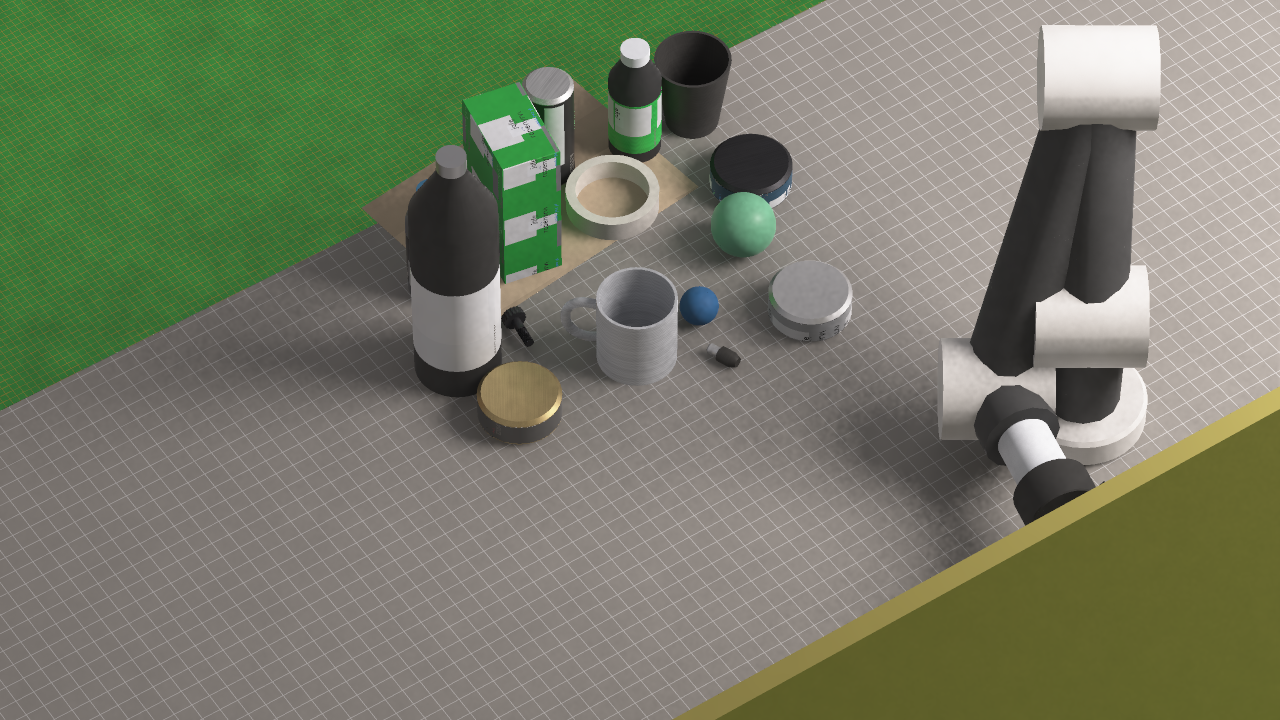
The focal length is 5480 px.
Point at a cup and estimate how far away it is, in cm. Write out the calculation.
Pixel: (693, 81)
Edge pixels: (693, 31), (693, 138)
Apparent size = 138 − 31 = 107 px
True size ≈ 11.1 cm
Distance from the camera = focal length × true size ÷ apparent size = 5480 × 11.1 ÷ 107 = 568.5 cm
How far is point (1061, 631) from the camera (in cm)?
479.2
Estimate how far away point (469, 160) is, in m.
5.547
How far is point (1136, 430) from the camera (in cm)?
542.2
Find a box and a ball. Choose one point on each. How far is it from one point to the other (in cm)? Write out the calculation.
Box: at (517, 177), depth ≈ 545.7 cm
Ball: at (743, 224), depth ≈ 554.8 cm
Offset across the image ≈ 23.1 cm
Depth offset = 554.8 − 545.7 = 9.1 cm
Total distance = √(offset across the image² + depth offset²) = √(23.1² + 9.1²) = 24.8 cm
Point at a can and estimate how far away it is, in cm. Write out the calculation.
Pixel: (751, 168)
Edge pixels: (710, 163), (791, 174)
Apparent size = √((791 − 710)² + (174 − 163)²) = 82 px
True size ≈ 8.3 cm
Distance from the camera = focal length × true size ÷ apparent size = 5480 × 8.3 ÷ 82 = 554.7 cm
